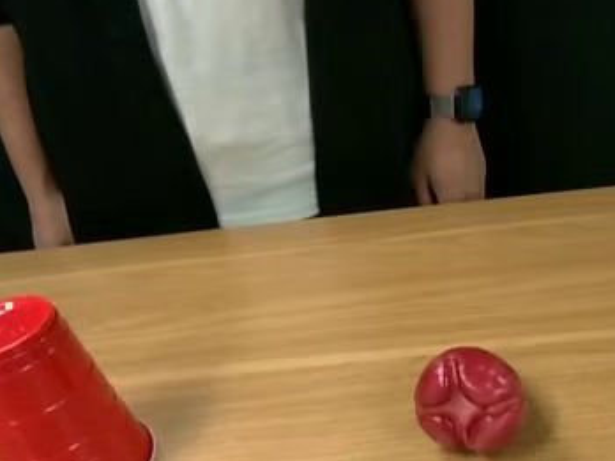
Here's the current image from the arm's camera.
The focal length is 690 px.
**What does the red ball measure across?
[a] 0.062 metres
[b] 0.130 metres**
a

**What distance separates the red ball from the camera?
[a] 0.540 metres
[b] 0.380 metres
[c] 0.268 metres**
b

